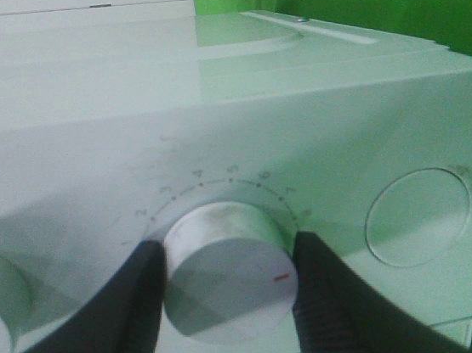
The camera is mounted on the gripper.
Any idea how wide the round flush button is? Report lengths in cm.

3.4

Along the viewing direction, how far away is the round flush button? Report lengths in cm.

12.7

